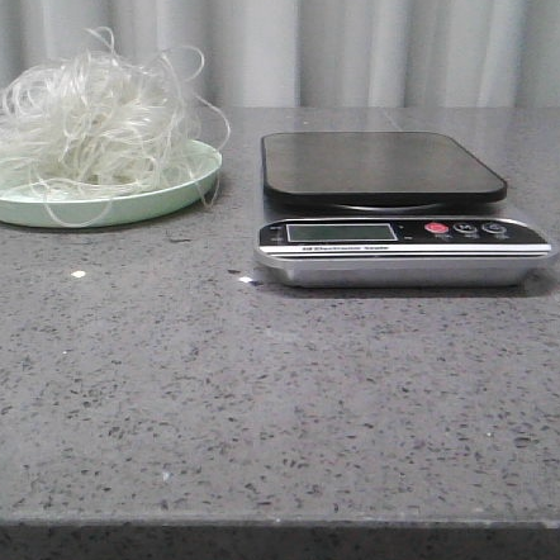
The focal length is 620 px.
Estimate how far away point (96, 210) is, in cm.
36.7
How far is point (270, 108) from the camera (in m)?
0.765
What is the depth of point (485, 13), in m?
0.741
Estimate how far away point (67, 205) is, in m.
0.361
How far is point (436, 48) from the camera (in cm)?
80.1
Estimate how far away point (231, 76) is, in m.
0.801
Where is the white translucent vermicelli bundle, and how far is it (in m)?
(63, 132), 0.411 m
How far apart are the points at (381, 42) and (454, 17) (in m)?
0.126
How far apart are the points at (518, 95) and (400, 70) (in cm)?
16.3
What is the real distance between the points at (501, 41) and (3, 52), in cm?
60.1
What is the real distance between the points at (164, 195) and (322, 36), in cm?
51.5
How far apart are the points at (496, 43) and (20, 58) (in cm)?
59.3
